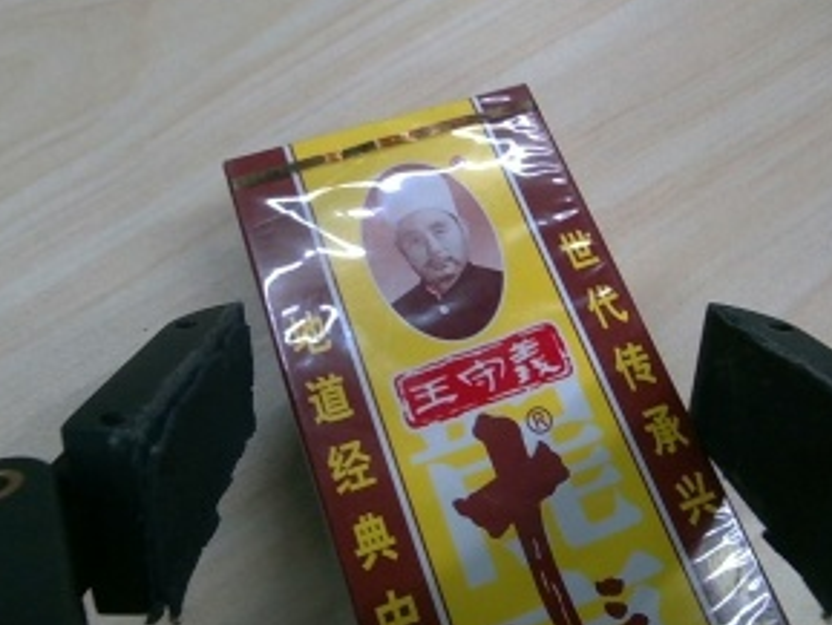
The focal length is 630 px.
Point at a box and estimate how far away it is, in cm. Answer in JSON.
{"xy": [534, 525], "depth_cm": 9.2}
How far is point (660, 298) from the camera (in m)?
0.13
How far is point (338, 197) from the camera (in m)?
0.11
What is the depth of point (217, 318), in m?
0.09
